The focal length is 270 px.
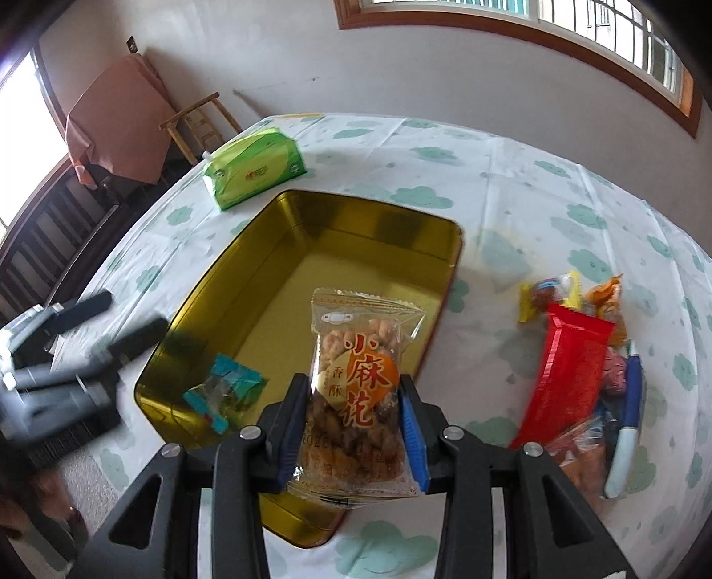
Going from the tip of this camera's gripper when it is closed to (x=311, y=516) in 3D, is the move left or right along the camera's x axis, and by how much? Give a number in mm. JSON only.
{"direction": "left", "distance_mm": 27}

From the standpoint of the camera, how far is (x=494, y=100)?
0.699 m

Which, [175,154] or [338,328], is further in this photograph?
[175,154]

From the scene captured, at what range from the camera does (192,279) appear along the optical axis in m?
0.271

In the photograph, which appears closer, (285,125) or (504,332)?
(504,332)

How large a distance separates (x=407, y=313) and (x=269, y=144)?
304mm

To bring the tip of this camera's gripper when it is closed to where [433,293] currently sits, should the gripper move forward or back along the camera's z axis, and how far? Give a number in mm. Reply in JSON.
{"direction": "forward", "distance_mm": 88}

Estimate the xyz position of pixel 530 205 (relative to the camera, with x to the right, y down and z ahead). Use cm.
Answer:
(21.4, -12.1, 26.0)

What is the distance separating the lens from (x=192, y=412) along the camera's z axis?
18.6 centimetres

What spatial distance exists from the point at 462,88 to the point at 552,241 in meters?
0.932

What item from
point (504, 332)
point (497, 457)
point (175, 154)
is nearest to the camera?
point (497, 457)

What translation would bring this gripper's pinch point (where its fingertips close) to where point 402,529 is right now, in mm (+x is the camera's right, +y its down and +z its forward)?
(32, 104, 0)

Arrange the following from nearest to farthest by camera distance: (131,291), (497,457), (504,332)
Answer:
1. (497,457)
2. (504,332)
3. (131,291)

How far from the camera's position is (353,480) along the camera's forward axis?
0.299 ft

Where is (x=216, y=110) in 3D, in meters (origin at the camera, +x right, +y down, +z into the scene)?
(-0.800, -1.170, 1.162)

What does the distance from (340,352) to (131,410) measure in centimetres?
24.7

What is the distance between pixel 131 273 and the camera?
30.8 centimetres

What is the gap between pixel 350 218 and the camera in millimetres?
240

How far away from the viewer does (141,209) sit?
163.2 cm

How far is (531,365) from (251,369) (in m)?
0.212

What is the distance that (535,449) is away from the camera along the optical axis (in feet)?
0.206

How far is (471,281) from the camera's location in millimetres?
218

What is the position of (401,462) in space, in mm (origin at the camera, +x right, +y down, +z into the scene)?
(20, 62, 96)

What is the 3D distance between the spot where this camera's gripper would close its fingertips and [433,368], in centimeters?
8.1

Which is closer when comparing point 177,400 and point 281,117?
point 177,400

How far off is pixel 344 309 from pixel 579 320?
0.158 m

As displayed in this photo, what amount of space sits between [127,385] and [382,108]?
49.77 inches
